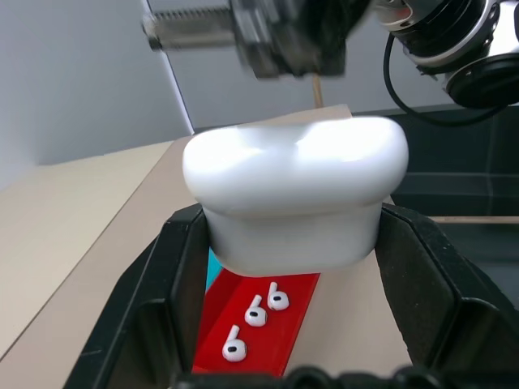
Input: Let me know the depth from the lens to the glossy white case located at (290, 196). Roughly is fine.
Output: Its depth is about 7 cm.
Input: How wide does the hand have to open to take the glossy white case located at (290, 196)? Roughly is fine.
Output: Somewhere near 5 cm.
